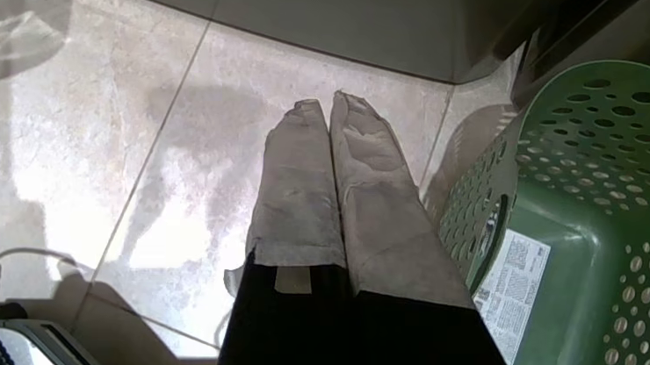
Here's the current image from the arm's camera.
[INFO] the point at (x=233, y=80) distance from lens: 730 mm
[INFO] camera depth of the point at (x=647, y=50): 515 mm
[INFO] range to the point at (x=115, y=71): 720 mm
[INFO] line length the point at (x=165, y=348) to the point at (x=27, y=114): 348 mm
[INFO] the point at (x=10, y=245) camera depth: 677 mm
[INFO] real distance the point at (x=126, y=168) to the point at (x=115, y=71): 133 mm
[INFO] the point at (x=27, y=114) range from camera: 703 mm
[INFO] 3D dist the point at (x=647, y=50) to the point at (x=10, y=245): 722 mm
